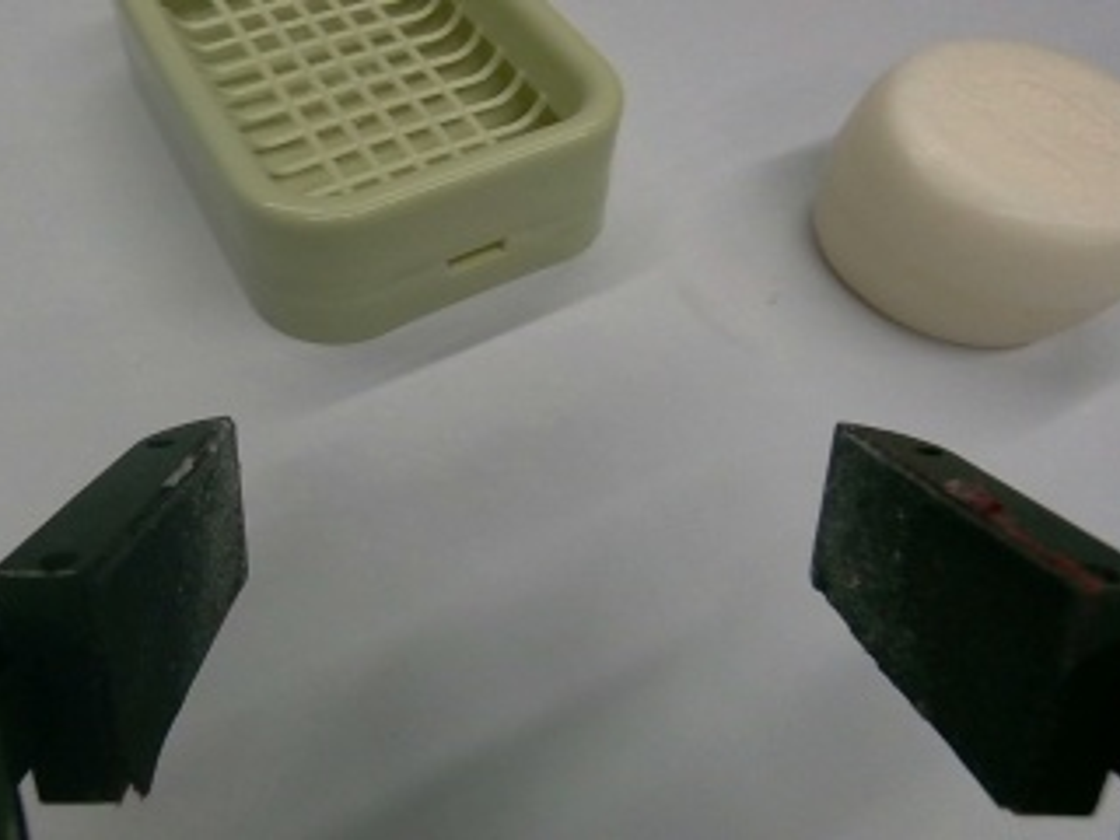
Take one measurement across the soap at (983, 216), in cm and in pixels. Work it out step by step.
True span ≈ 6.6 cm
Edges: (904, 323), (1095, 68)
Apparent span = sqrt((1095 - 904)^2 + (323 - 68)^2) = 319 px
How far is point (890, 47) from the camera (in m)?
0.224
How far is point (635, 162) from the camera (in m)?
0.192
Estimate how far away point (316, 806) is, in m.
0.115
